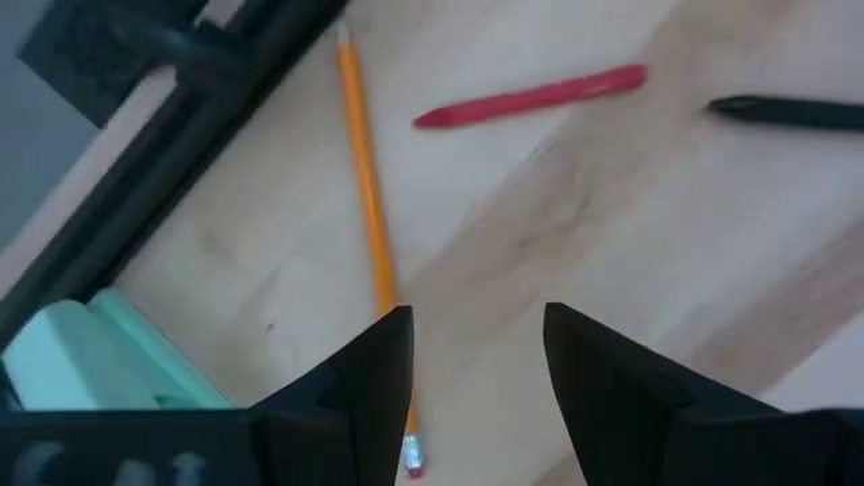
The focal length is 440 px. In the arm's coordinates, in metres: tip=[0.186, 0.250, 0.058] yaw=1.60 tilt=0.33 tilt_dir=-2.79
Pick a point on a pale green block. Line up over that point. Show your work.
Pale green block: at (81, 358)
Going straight down, the gripper lands at: (480, 289)
Offset right in the picture ≈ -0.143 m
Offset up in the picture ≈ -0.022 m
Picture right, in the arm's axes = (cos(yaw), sin(yaw)) = (cos(1.60), sin(1.60)) = (-0.029, 1.000)
Picture up, in the arm's axes = (-sin(yaw), cos(yaw)) = (-1.000, -0.029)
Move = offset right × picture right + offset up × picture up = -0.143 × (-0.029, 1.000) + (-0.022) × (-1.000, -0.029) = (0.026, -0.142) m
New position = tip + move = (0.186, 0.250) + (0.026, -0.142) = (0.212, 0.108) m
Distance to move = √(0.026² + (-0.142)²) = 0.144 m
Lined up before moving (within 0.02 m)? 0.144 ≥ 0.02, so no
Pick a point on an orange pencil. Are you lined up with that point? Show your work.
Orange pencil: at (367, 203)
Going straight down, the gripper lands at: (480, 289)
Offset right in the picture ≈ -0.045 m
Offset up in the picture ≈ 0.034 m
Picture right, in the arm's axes = (cos(yaw), sin(yaw)) = (cos(1.60), sin(1.60)) = (-0.029, 1.000)
Picture up, in the arm's axes = (-sin(yaw), cos(yaw)) = (-1.000, -0.029)
Move = offset right × picture right + offset up × picture up = -0.045 × (-0.029, 1.000) + 0.034 × (-1.000, -0.029) = (-0.033, -0.046) m
New position = tip + move = (0.186, 0.250) + (-0.033, -0.046) = (0.153, 0.204) m
Distance to move = √((-0.033)² + (-0.046)²) = 0.057 m
Lined up (within 0.02 m)? 0.057 ≥ 0.02, so no
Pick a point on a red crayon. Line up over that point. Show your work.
Red crayon: at (532, 99)
Going straight down, the gripper lands at: (480, 289)
Offset right in the picture ≈ 0.019 m
Offset up in the picture ≈ 0.072 m
Picture right, in the arm's axes = (cos(yaw), sin(yaw)) = (cos(1.60), sin(1.60)) = (-0.029, 1.000)
Picture up, in the arm's axes = (-sin(yaw), cos(yaw)) = (-1.000, -0.029)
Move = offset right × picture right + offset up × picture up = 0.019 × (-0.029, 1.000) + 0.072 × (-1.000, -0.029) = (-0.073, 0.017) m
New position = tip + move = (0.186, 0.250) + (-0.073, 0.017) = (0.113, 0.267) m
Distance to move = √((-0.073)² + 0.017²) = 0.075 m
Lined up before moving (within 0.02 m)? 0.075 ≥ 0.02, so no
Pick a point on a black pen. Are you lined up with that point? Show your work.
Black pen: at (791, 111)
Going straight down, the gripper lands at: (480, 289)
Offset right in the picture ≈ 0.110 m
Offset up in the picture ≈ 0.065 m
Picture right, in the arm's axes = (cos(yaw), sin(yaw)) = (cos(1.60), sin(1.60)) = (-0.029, 1.000)
Picture up, in the arm's axes = (-sin(yaw), cos(yaw)) = (-1.000, -0.029)
Move = offset right × picture right + offset up × picture up = 0.110 × (-0.029, 1.000) + 0.065 × (-1.000, -0.029) = (-0.068, 0.108) m
New position = tip + move = (0.186, 0.250) + (-0.068, 0.108) = (0.118, 0.358) m
Distance to move = √((-0.068)² + 0.108²) = 0.128 m
Lined up (within 0.02 m)? 0.128 ≥ 0.02, so no
